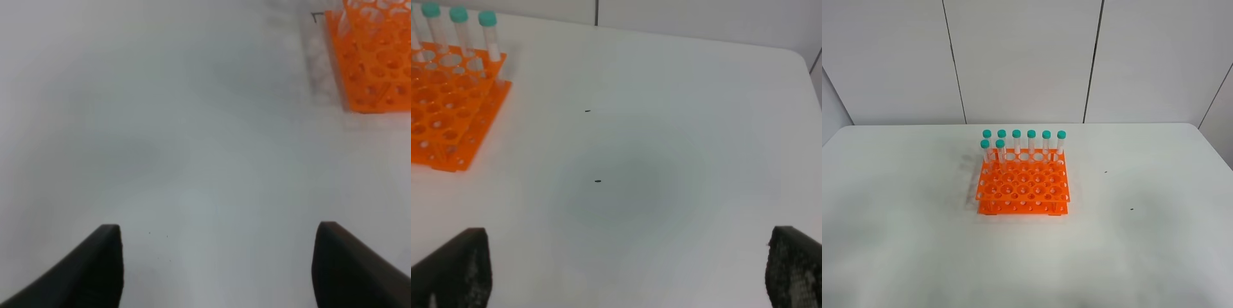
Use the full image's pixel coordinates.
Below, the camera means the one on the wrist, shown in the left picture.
Tell the distance of the fingers tips to the rack at column 375, row 58. Tell me briefly.
About 35.9 centimetres from the rack at column 375, row 58.

